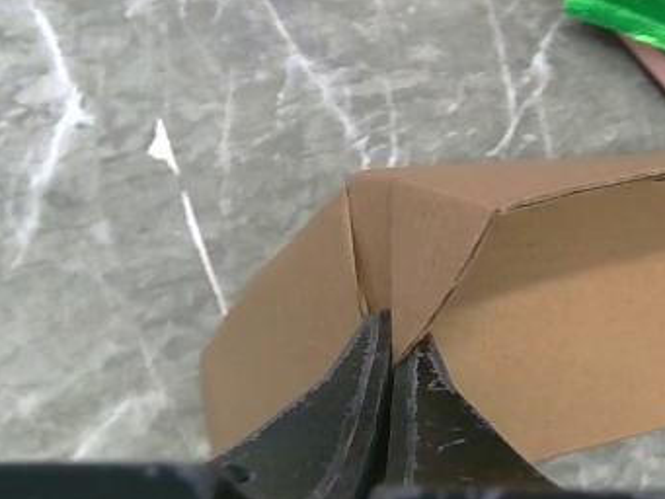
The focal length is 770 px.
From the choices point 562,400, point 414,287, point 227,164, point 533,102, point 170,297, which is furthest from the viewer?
point 533,102

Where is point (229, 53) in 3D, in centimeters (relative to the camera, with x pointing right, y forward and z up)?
(-5.0, 38.5, 9.7)

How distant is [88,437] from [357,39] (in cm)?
24.0

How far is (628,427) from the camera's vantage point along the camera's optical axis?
0.178 meters

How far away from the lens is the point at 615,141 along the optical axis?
1.477 ft

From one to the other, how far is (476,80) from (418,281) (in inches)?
12.59

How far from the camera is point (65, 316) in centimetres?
31.7

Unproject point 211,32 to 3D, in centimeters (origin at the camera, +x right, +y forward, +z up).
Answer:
(-5.9, 38.7, 10.7)

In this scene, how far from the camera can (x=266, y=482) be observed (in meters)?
0.075

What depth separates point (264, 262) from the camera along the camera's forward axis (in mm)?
352

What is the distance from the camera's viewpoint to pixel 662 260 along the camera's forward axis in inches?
7.61

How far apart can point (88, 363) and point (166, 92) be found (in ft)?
0.430

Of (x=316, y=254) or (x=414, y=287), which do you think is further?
(x=316, y=254)

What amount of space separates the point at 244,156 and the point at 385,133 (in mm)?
77

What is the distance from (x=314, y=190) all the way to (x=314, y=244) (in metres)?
0.193

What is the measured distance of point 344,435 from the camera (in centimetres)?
9.0

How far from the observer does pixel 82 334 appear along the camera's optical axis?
0.317 m

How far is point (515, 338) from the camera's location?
0.574 feet

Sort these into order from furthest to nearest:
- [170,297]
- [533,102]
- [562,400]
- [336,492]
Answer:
1. [533,102]
2. [170,297]
3. [562,400]
4. [336,492]

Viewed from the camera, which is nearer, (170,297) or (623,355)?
(623,355)

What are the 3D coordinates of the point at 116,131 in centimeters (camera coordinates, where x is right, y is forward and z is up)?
(-9.5, 35.2, 5.2)

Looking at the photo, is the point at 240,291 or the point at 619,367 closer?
the point at 619,367

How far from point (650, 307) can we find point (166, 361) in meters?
0.203
